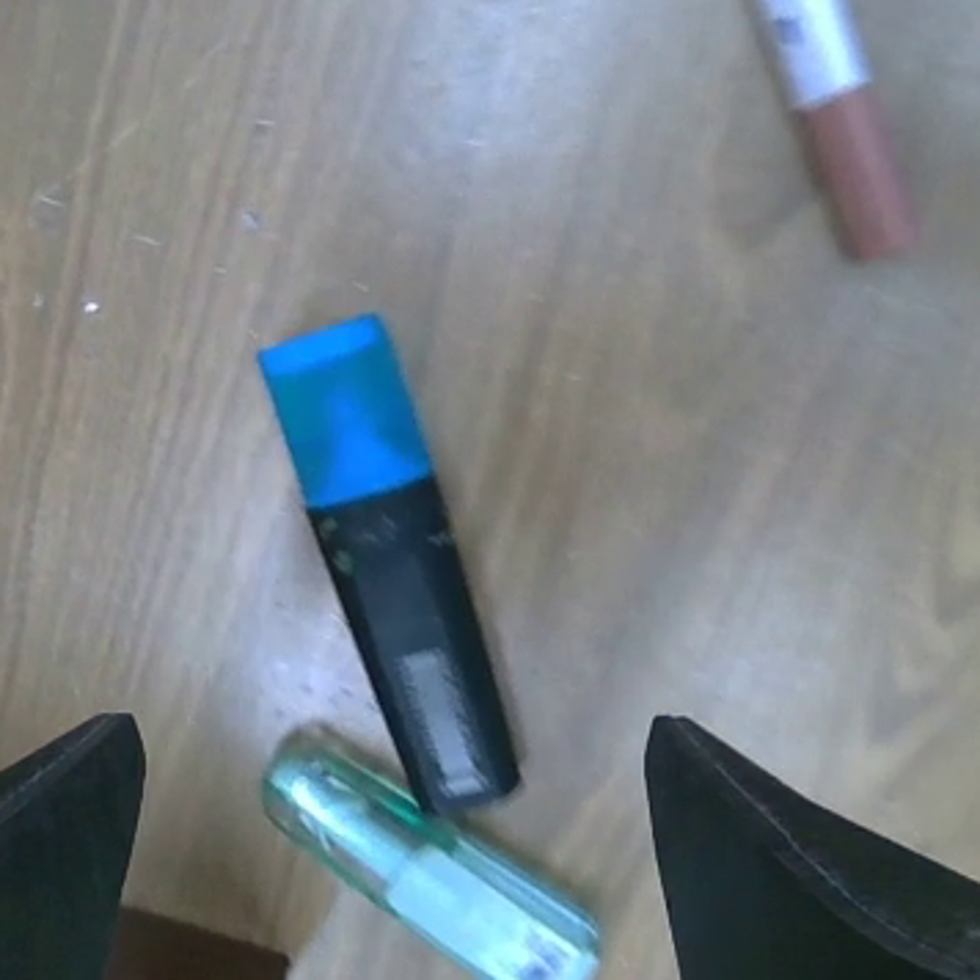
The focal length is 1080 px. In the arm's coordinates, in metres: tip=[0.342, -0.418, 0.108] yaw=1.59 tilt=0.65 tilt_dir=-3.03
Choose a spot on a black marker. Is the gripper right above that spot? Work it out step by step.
Black marker: at (353, 436)
Where the gripper would land: (432, 614)
Offset right in the picture ≈ -0.014 m
Offset up in the picture ≈ 0.036 m
Picture right, in the arm's axes = (cos(yaw), sin(yaw)) = (cos(1.59), sin(1.59)) = (-0.019, 1.000)
Picture up, in the arm's axes = (-sin(yaw), cos(yaw)) = (-1.000, -0.019)
Move = offset right · picture right + offset up · picture up = -0.014 · (-0.019, 1.000) + 0.036 · (-1.000, -0.019) = (-0.036, -0.015) m
New position = tip + move = (0.342, -0.418) + (-0.036, -0.015) = (0.306, -0.433) m
Length of the move = √((-0.036)² + (-0.015)²) = 0.039 m
Lined up (within 0.02 m)? 0.039 ≥ 0.02, so no
